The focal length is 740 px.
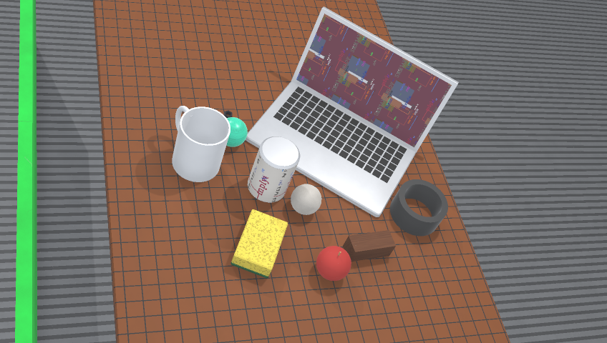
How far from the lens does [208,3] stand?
65.20 inches

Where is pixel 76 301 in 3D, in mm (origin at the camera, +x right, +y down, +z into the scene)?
(-630, 360, 2043)

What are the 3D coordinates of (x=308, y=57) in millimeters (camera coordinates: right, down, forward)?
(10, -234, 1512)

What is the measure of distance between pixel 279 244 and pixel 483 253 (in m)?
1.443

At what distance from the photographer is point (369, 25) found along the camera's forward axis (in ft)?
5.787

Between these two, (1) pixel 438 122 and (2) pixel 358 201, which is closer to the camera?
(2) pixel 358 201

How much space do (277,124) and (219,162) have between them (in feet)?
0.606

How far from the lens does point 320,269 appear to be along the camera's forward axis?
1.267m

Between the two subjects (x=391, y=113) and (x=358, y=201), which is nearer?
(x=358, y=201)

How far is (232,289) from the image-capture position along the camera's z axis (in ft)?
4.037

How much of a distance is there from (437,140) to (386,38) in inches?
44.78

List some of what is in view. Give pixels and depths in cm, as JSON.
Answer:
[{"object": "ball", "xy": [306, 199], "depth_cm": 132.4}, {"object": "sponge", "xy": [259, 244], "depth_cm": 126.1}, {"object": "block", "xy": [369, 245], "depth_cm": 132.0}]

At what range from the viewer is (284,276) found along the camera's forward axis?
1273mm

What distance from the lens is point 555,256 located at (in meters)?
2.626

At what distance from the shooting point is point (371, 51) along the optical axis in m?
1.448

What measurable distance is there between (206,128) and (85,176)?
42.20 inches

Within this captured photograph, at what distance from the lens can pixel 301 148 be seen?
57.04 inches

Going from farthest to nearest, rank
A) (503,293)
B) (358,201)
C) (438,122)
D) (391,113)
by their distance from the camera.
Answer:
(438,122)
(503,293)
(391,113)
(358,201)
